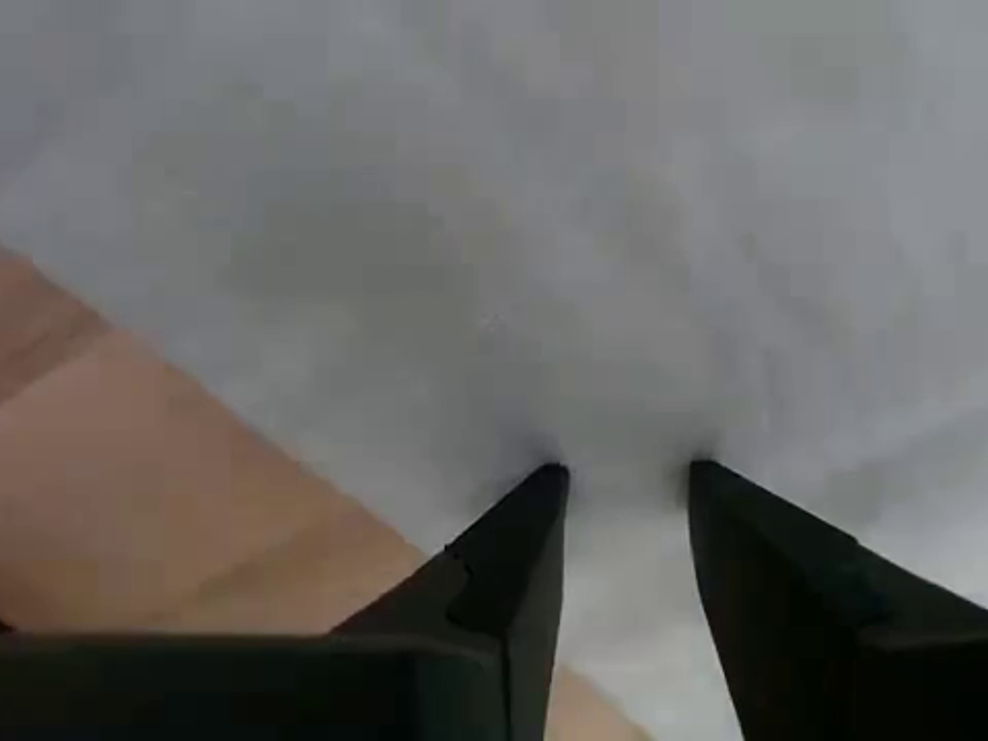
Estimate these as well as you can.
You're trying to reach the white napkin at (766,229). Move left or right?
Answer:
Right.
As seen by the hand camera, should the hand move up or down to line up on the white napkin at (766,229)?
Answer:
Up.
